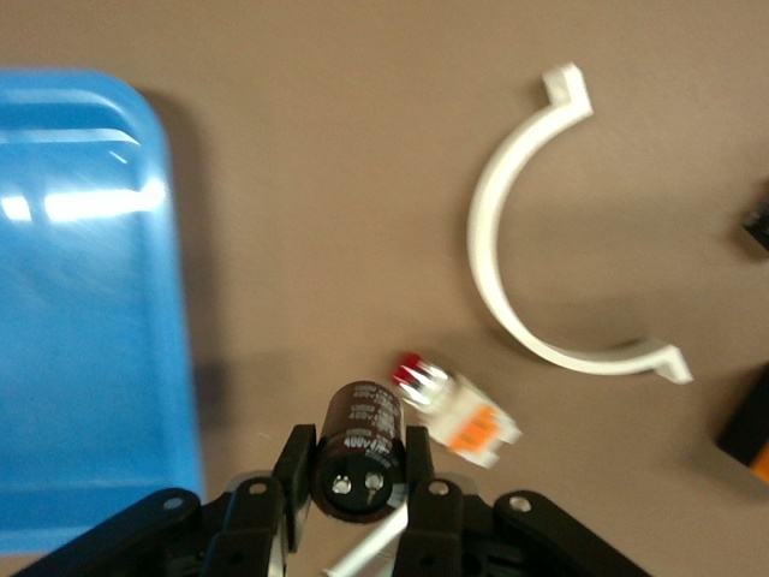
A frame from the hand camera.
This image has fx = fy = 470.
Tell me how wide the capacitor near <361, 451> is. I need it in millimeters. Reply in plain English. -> Side to side, the width of the capacitor near <361, 451> is about 26 mm.
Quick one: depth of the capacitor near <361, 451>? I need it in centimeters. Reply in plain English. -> From the lens, the capacitor near <361, 451> is about 13.5 cm away.
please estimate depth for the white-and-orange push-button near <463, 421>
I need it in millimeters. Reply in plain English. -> From the viewpoint of this photo, the white-and-orange push-button near <463, 421> is 272 mm away.
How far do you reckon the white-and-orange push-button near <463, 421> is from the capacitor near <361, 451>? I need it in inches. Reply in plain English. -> Measured in 3D, the distance from the white-and-orange push-button near <463, 421> to the capacitor near <361, 451> is 5.9 in.
